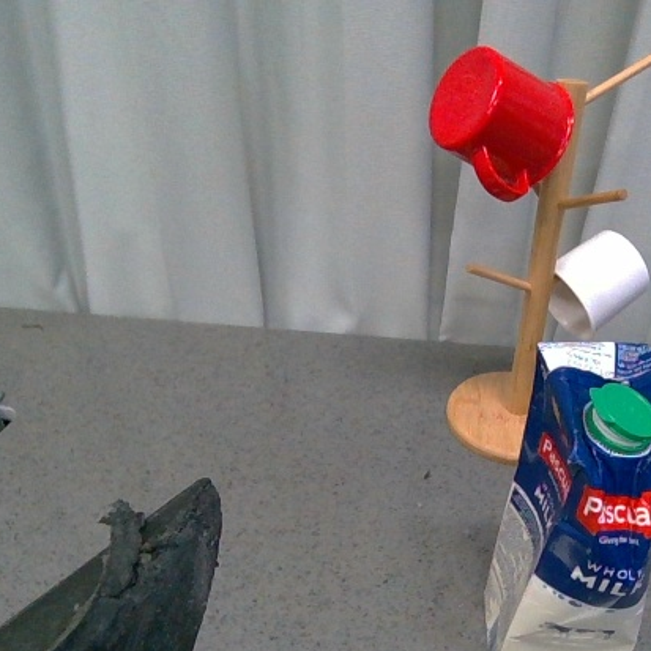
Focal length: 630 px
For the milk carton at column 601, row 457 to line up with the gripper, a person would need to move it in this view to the left.
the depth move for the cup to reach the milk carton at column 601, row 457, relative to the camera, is closer
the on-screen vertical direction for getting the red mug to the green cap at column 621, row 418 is down
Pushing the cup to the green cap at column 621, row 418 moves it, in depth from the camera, closer
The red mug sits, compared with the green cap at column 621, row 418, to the left in the photo.
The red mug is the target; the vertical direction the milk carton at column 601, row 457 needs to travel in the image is up.
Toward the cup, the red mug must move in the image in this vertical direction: down.
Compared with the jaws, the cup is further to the right in the image.
